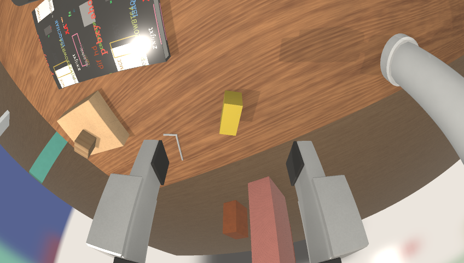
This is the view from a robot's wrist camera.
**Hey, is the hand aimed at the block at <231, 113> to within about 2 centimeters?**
No

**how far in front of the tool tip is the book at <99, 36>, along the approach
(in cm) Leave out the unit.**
12.9

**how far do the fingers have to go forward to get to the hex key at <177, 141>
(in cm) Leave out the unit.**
14.5

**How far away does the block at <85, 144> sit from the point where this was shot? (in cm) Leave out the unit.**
25.2

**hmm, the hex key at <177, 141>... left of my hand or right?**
left

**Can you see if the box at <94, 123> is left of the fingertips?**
Yes

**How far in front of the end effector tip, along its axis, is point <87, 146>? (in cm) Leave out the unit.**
9.1

